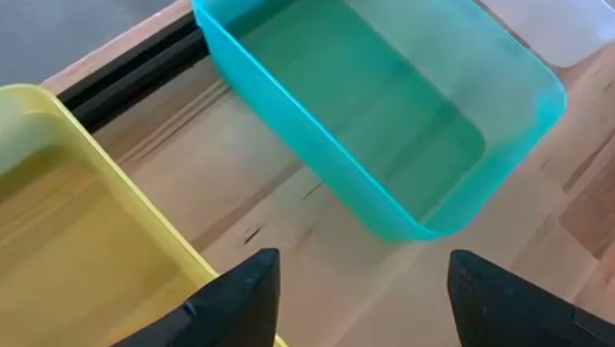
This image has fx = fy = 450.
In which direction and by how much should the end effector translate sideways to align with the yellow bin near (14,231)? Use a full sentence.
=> The off-center distance of the yellow bin near (14,231) from the gripper centerline is 7.0 in left.
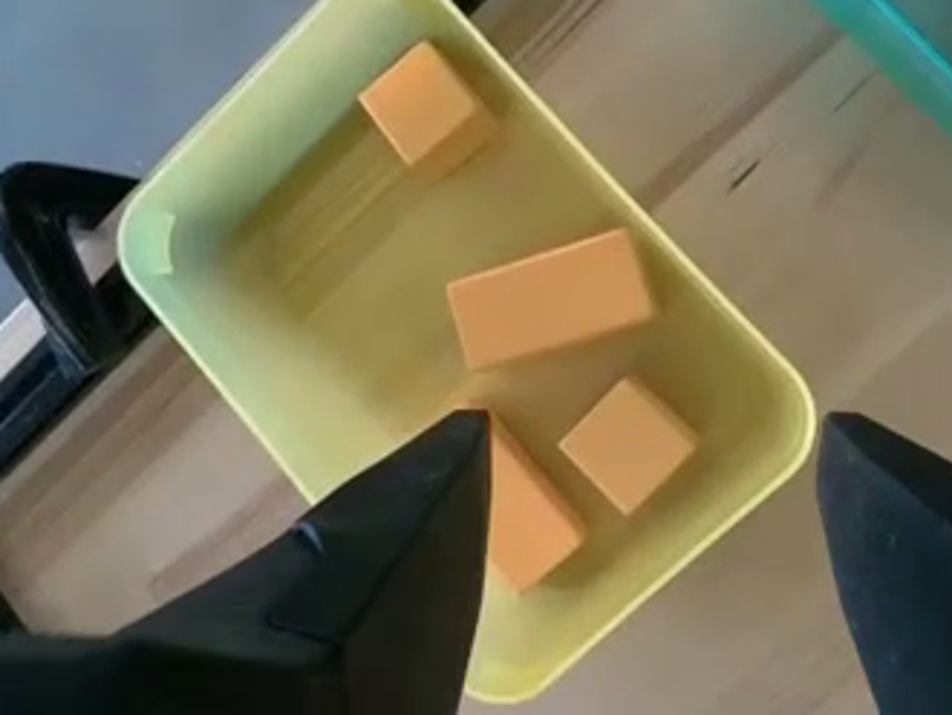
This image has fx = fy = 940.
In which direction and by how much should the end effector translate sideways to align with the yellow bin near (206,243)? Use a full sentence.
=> The off-center distance of the yellow bin near (206,243) from the gripper centerline is 5.5 in left.
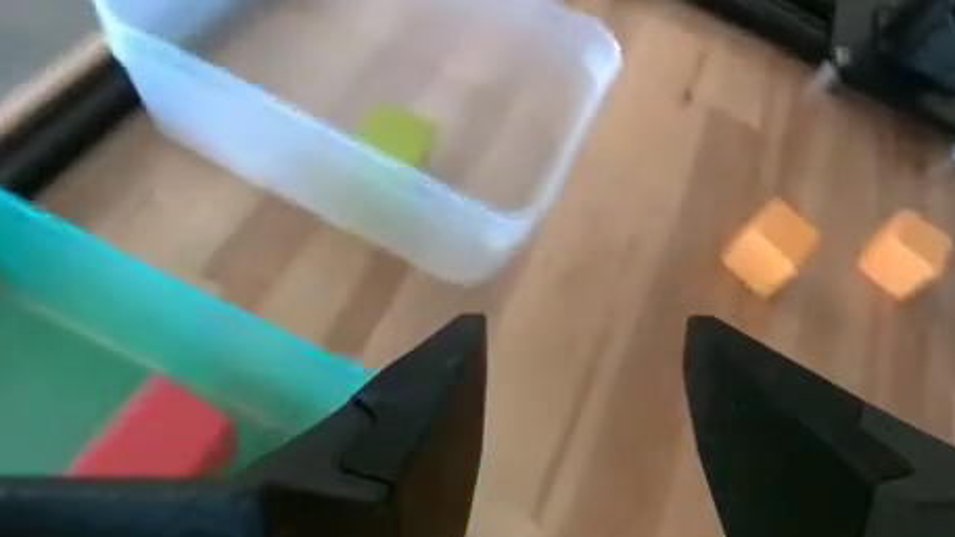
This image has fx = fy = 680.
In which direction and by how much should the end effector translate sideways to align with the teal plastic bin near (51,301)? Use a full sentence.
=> The off-center distance of the teal plastic bin near (51,301) from the gripper centerline is 7.2 in left.
